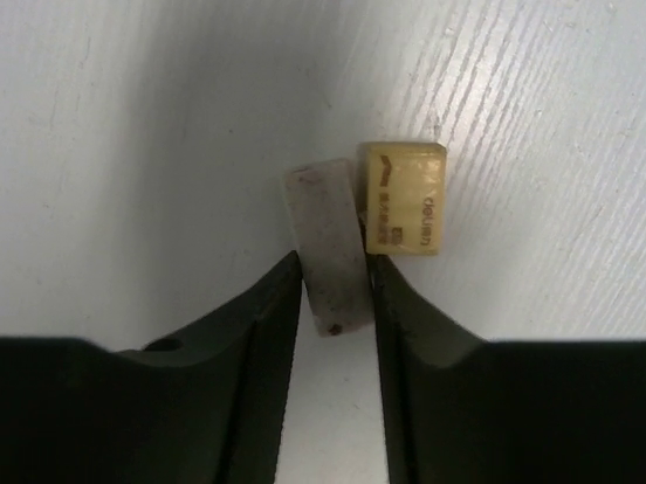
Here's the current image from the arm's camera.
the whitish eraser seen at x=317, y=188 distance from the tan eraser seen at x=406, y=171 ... 26mm
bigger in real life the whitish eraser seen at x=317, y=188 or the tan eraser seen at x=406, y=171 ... the whitish eraser
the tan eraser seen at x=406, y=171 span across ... 22mm
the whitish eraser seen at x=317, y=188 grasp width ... 19mm
